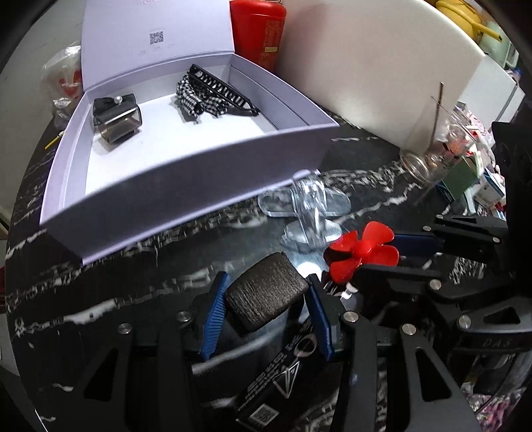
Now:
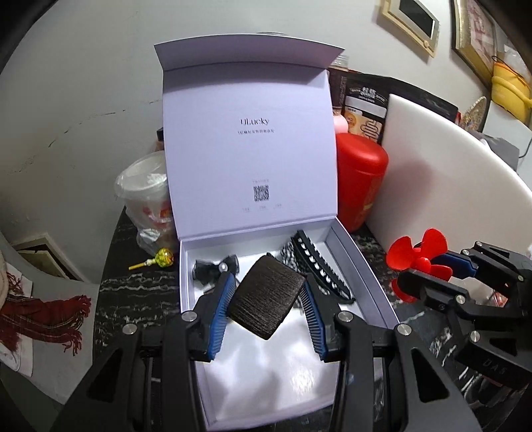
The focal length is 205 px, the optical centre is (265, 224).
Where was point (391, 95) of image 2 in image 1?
out of view
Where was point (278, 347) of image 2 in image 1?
[166, 155]
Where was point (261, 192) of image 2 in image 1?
[156, 36]
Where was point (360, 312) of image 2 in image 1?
[269, 122]
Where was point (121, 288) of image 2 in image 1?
[36, 168]
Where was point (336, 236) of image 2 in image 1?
[236, 68]
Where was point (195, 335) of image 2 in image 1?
on the gripper
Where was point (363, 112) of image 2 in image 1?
out of view
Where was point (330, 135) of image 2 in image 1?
out of view
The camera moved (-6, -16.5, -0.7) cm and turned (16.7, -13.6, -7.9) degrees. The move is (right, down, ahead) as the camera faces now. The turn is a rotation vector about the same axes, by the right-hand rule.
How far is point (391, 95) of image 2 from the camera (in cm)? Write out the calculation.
Same point in image 1: out of view, so can't triangulate
Depth by eye ≈ 21.4 cm
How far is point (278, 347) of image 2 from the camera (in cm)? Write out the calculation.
Same point in image 1: (166, 155)
Lens distortion: too large to triangulate
Depth by eye ≈ 20.9 cm
